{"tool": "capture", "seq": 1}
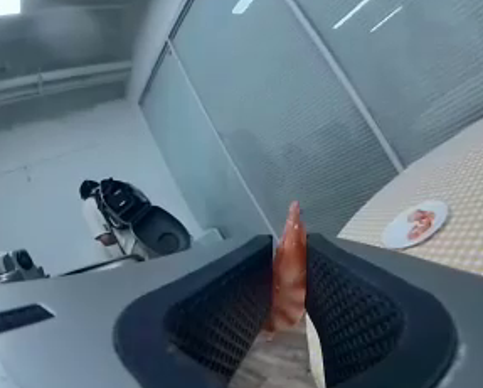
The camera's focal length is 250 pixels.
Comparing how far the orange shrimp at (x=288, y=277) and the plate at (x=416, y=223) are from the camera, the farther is the plate.
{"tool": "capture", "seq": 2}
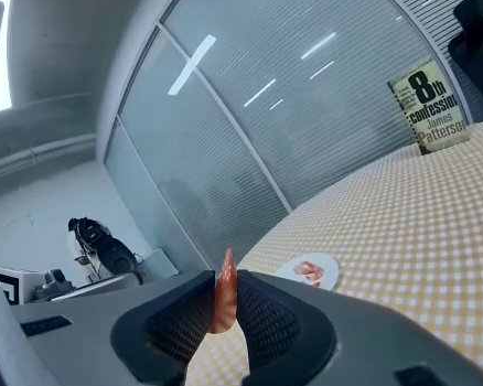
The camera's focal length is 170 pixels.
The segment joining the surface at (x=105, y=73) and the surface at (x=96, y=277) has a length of 8.4 ft.
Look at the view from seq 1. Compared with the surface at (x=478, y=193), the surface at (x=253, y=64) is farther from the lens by 3.2 ft.
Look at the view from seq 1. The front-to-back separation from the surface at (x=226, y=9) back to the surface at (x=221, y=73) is 0.9 ft.
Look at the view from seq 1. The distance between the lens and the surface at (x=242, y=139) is 5.6 ft.
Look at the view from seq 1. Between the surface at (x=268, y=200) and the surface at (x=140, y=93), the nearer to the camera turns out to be the surface at (x=268, y=200).
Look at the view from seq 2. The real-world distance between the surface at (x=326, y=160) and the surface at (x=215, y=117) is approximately 2.3 ft.
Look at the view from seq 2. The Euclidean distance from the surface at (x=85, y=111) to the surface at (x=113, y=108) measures 3.2 ft.
